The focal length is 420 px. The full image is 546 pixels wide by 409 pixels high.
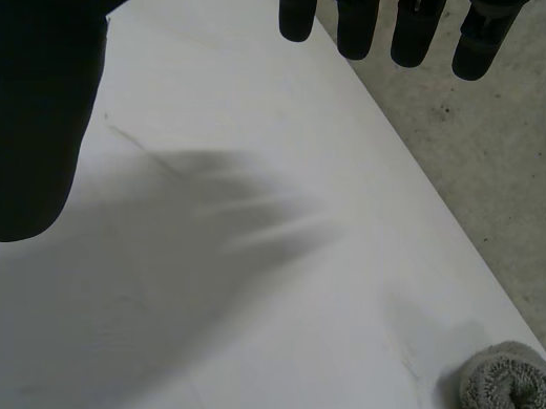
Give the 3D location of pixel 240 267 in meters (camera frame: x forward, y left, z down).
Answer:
(0.207, 0.016, 0.032)

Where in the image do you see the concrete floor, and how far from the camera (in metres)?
[534, 146], 0.542 metres

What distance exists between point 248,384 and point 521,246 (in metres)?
0.530

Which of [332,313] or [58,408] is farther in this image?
[332,313]

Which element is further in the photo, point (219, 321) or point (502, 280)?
point (502, 280)

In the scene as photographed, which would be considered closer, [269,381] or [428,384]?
[269,381]

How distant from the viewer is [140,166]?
0.647 feet

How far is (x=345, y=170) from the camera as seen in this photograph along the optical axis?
382mm

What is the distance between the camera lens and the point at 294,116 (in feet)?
1.196

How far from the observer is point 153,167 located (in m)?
0.203

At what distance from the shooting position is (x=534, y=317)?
564 mm

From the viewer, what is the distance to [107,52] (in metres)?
0.228

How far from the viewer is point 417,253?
396 mm

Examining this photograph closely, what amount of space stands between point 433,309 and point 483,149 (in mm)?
327

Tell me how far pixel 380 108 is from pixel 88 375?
0.604 metres

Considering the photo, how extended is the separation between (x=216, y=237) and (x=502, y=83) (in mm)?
519

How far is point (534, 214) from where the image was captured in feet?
1.808

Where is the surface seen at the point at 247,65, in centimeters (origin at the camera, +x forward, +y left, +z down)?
(35.4, 2.2, -11.9)
